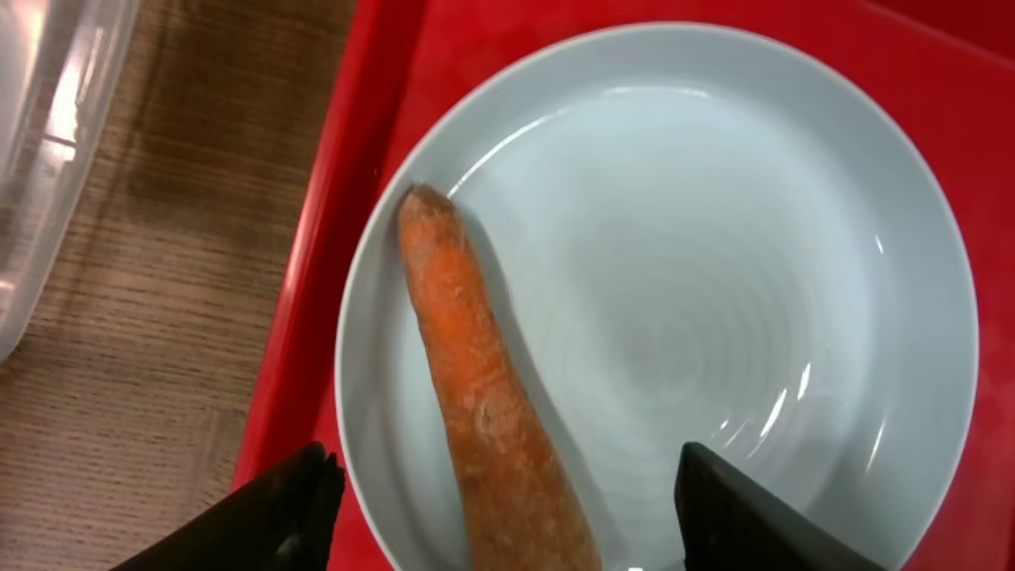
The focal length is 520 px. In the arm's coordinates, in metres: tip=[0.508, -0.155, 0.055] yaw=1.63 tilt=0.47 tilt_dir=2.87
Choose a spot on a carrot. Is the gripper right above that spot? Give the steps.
Carrot: at (527, 525)
Where the gripper would land: (480, 417)
Error right in the picture ≈ 0.010 m
Error up in the picture ≈ -0.026 m
Picture right, in the arm's axes = (cos(yaw), sin(yaw)) = (cos(1.63), sin(1.63)) = (-0.059, 0.998)
Picture up, in the arm's axes = (-sin(yaw), cos(yaw)) = (-0.998, -0.059)
Move = error right × picture right + error up × picture up = 0.010 × (-0.059, 0.998) + (-0.026) × (-0.998, -0.059) = (0.025, 0.012) m
Goal = tip + move = (0.508, -0.155) + (0.025, 0.012) = (0.533, -0.143) m
Distance to move = √(0.025² + 0.012²) = 0.028 m
Lined up (within 0.02 m)? 0.028 ≥ 0.02, so no
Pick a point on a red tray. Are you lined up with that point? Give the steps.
Red tray: at (925, 49)
Where the gripper would land: (480, 417)
Error right in the picture ≈ 0.153 m
Error up in the picture ≈ 0.114 m
Picture right, in the arm's axes = (cos(yaw), sin(yaw)) = (cos(1.63), sin(1.63)) = (-0.059, 0.998)
Picture up, in the arm's axes = (-sin(yaw), cos(yaw)) = (-0.998, -0.059)
Move = error right × picture right + error up × picture up = 0.153 × (-0.059, 0.998) + 0.114 × (-0.998, -0.059) = (-0.123, 0.146) m
Goal = tip + move = (0.508, -0.155) + (-0.123, 0.146) = (0.385, -0.009) m
Distance to move = √((-0.123)² + 0.146²) = 0.191 m
Lined up (within 0.02 m)? 0.191 ≥ 0.02, so no
